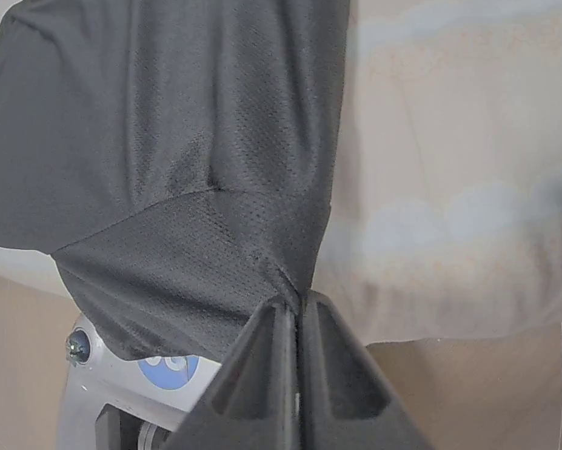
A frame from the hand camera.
Q: Estimate the distance that separates the surface at (99,92) and the surface at (204,319). Answer in centimetres. Round it.
A: 16 centimetres
Q: For this image, is the surface at (196,100) less than 7.8 centimetres away from the camera?
A: no
Q: What is the true 3D distance from the surface at (534,278) to the surface at (62,226)? Answer in centimetres. Round it.
A: 24 centimetres
